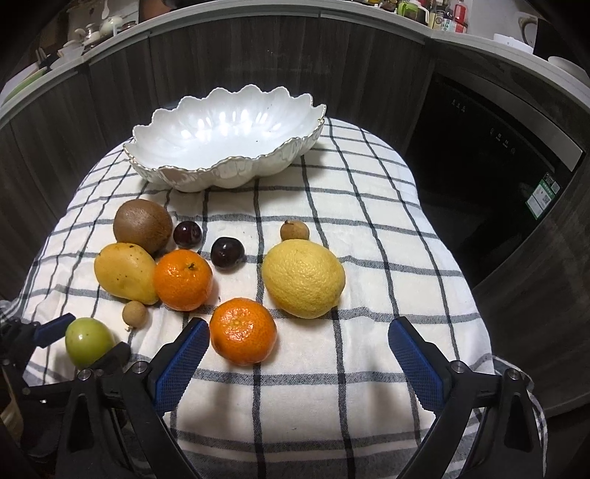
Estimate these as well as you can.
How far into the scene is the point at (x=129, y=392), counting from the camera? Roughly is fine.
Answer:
5 cm.
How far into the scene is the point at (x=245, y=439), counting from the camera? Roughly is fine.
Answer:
11 cm.
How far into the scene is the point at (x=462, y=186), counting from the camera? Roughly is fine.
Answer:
47 cm.
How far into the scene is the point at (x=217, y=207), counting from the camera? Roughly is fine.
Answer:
24 cm.
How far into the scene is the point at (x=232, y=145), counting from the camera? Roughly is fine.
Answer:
31 cm.
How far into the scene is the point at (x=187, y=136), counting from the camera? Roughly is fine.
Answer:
32 cm.
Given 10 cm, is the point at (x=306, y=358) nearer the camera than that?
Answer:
No.
